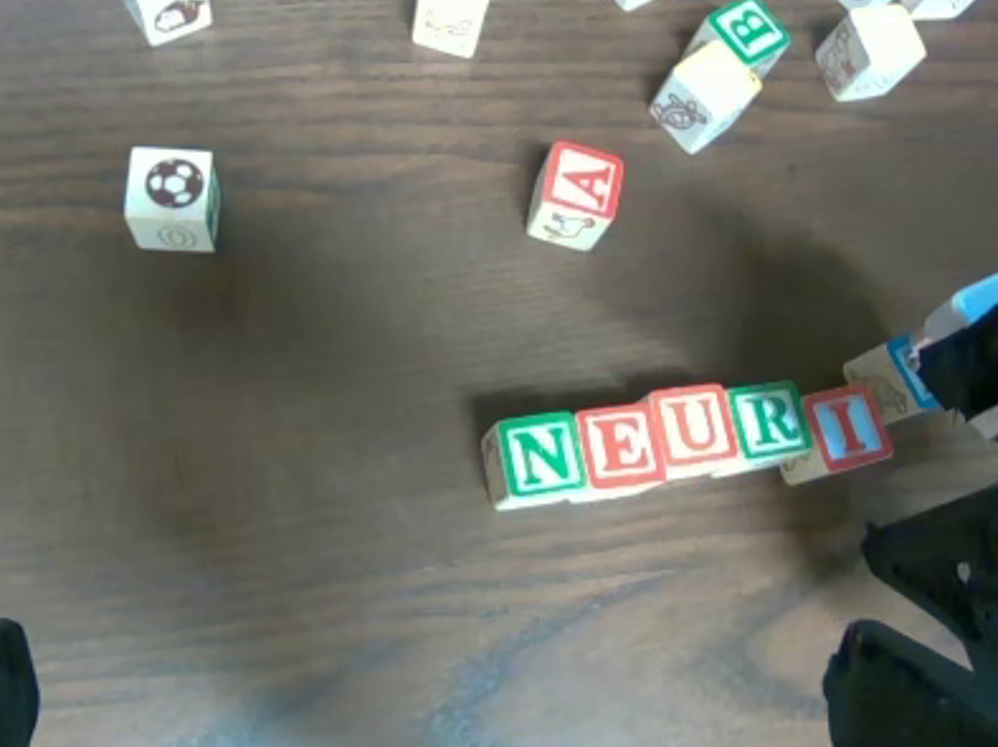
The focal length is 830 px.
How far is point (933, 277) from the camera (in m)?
0.37
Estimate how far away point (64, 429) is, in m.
0.31
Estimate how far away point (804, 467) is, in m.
0.32
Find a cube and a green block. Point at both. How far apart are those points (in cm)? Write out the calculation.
Cube: at (173, 188), depth ≈ 30.8 cm
Green block: at (768, 424), depth ≈ 31.0 cm
Difference in the image plane ≈ 24.1 cm
Depth difference = 31.0 - 30.8 = 0.2 cm
Straight-line distance = √(difference in the image plane² + depth difference²) = √(24.1² + 0.2²) = 24.1 cm
